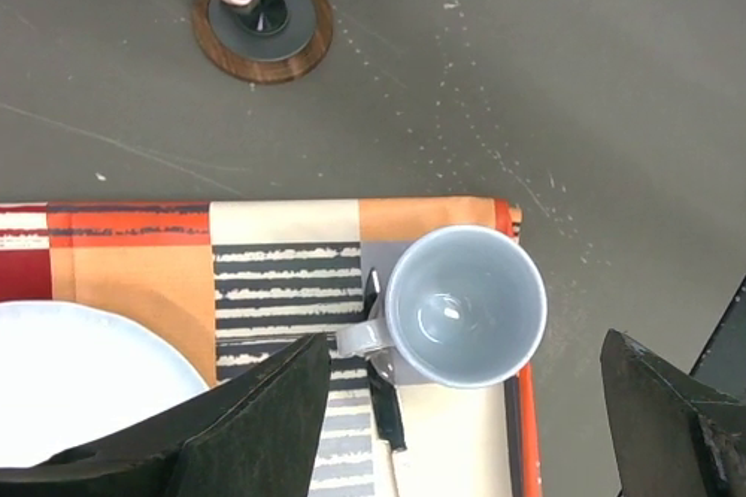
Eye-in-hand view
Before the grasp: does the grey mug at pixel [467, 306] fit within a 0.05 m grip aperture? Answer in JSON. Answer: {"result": false}
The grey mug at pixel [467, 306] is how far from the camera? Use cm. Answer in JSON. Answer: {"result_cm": 37.1}
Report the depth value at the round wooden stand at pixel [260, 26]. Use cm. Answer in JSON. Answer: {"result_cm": 39.4}
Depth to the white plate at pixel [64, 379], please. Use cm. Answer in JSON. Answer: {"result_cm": 32.5}
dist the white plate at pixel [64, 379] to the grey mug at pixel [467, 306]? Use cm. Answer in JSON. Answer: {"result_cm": 23.5}
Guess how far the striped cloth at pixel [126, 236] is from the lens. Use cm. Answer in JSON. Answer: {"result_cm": 35.0}
